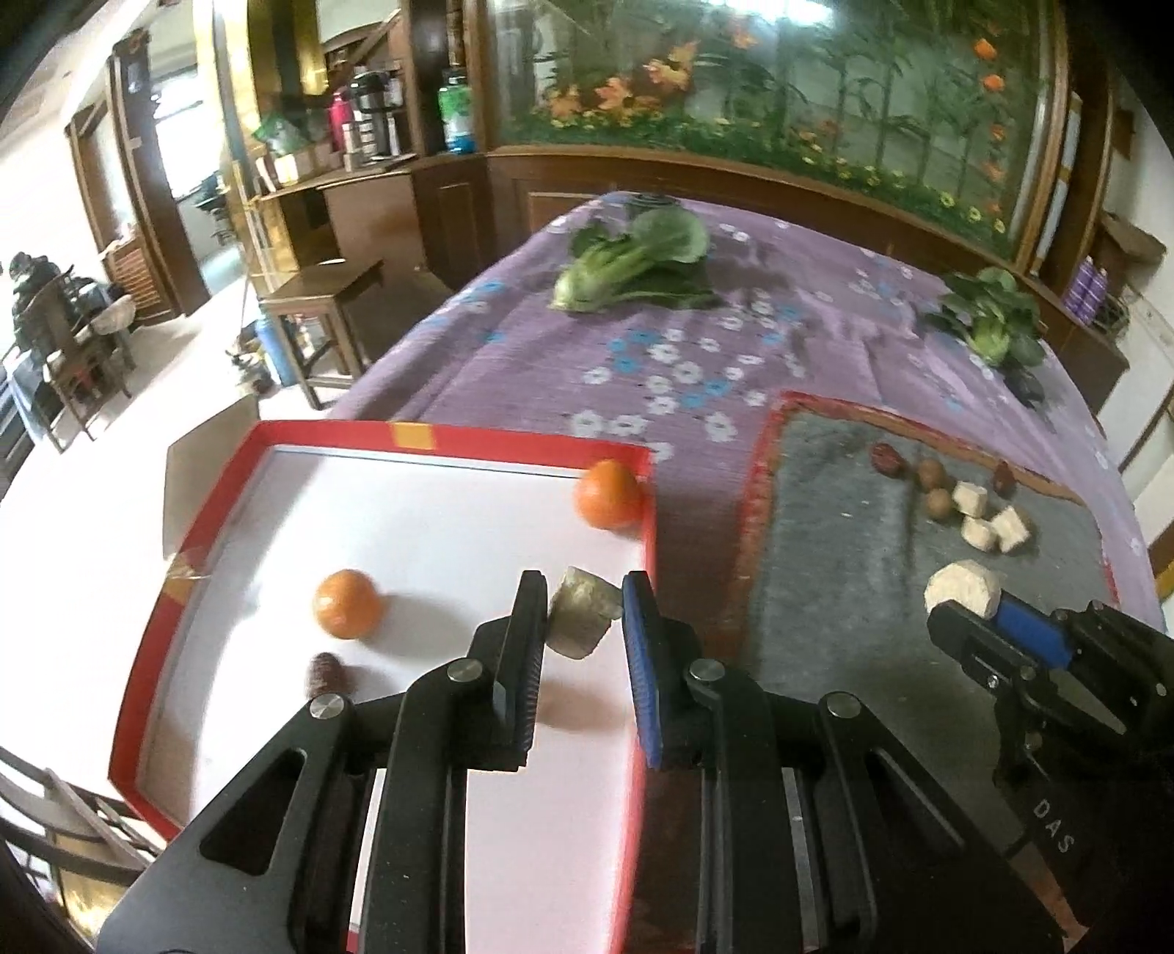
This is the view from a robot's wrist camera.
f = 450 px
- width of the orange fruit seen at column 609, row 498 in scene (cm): 3
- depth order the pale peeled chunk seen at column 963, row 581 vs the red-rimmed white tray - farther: red-rimmed white tray
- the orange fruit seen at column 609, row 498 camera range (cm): 21
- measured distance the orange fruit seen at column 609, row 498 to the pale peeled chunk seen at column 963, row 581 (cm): 16
